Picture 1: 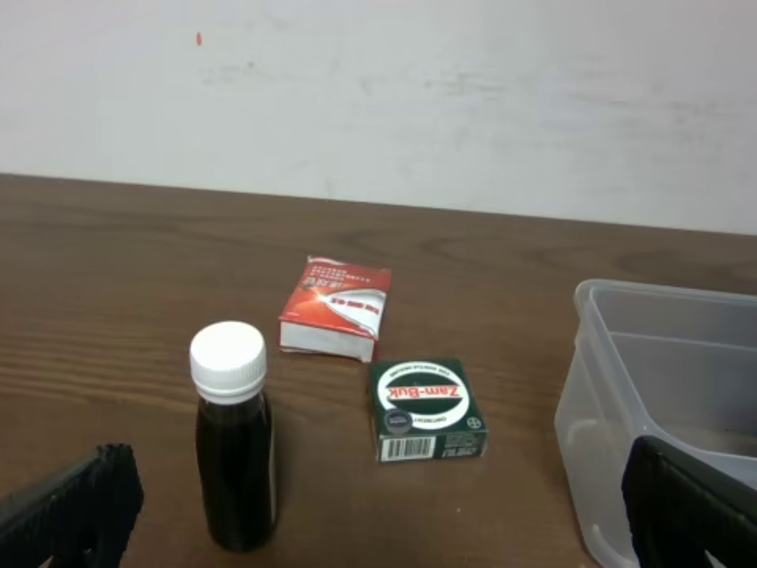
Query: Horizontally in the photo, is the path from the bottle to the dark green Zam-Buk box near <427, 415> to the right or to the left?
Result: Right.
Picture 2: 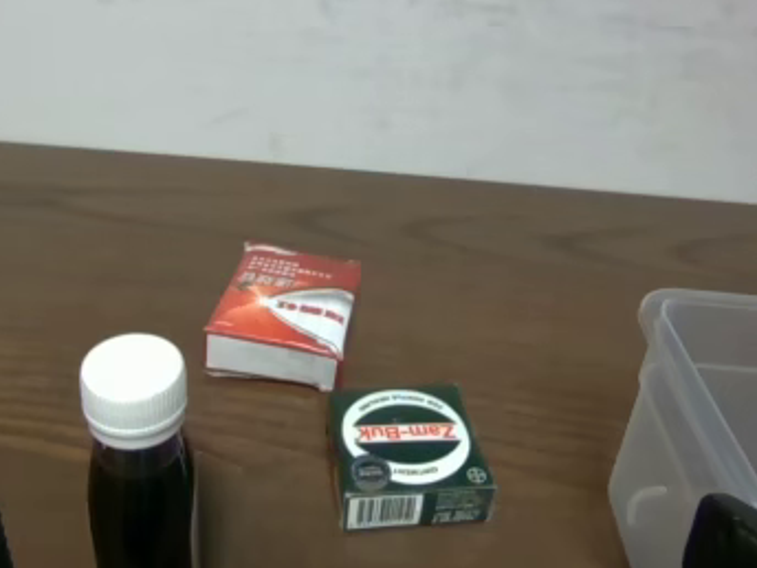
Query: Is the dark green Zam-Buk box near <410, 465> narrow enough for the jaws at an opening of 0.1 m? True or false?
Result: True.
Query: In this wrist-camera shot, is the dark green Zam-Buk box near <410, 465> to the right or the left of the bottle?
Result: Right.
